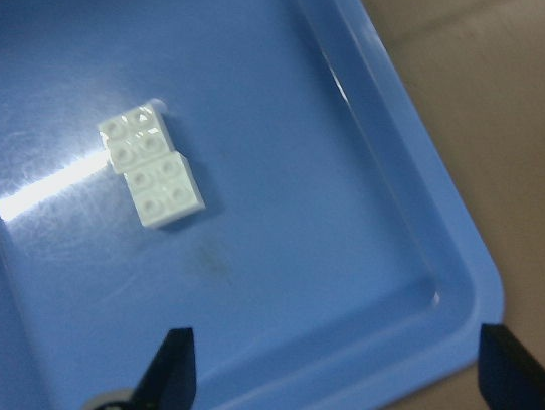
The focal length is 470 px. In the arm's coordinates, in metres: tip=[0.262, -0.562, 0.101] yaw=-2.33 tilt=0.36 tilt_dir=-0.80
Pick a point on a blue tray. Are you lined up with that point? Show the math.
Blue tray: pixel (334, 283)
Going straight down, the gripper lands at: (320, 318)
Offset right in the picture ≈ 0.008 m
Offset up in the picture ≈ 0.018 m
Picture right, in the arm's axes = (cos(yaw), sin(yaw)) = (cos(-2.33), sin(-2.33)) = (-0.688, -0.725)
Picture up, in the arm's axes = (-sin(yaw), cos(yaw)) = (0.725, -0.688)
Move = offset right × picture right + offset up × picture up = 0.008 × (-0.688, -0.725) + 0.018 × (0.725, -0.688) = (0.008, -0.018) m
Target = tip + move = (0.262, -0.562) + (0.008, -0.018) = (0.270, -0.580) m
Length of the move = √(0.008² + (-0.018)²) = 0.01970 m
Lined up (within 0.02 m)? 0.01970 < 0.02, so yes
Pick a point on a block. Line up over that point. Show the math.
Block: pixel (162, 185)
Going straight down, the gripper lands at: (320, 318)
Offset right in the picture ≈ -0.084 m
Offset up in the picture ≈ 0.072 m
Picture right, in the arm's axes = (cos(yaw), sin(yaw)) = (cos(-2.33), sin(-2.33)) = (-0.688, -0.725)
Picture up, in the arm's axes = (-sin(yaw), cos(yaw)) = (0.725, -0.688)
Move = offset right × picture right + offset up × picture up = -0.084 × (-0.688, -0.725) + 0.072 × (0.725, -0.688) = (0.110, 0.011) m
Target = tip + move = (0.262, -0.562) + (0.110, 0.011) = (0.372, -0.551) m
Length of the move = √(0.110² + 0.011²) = 0.111 m
Already lined up (within 0.02 m)? 0.111 ≥ 0.02, so no
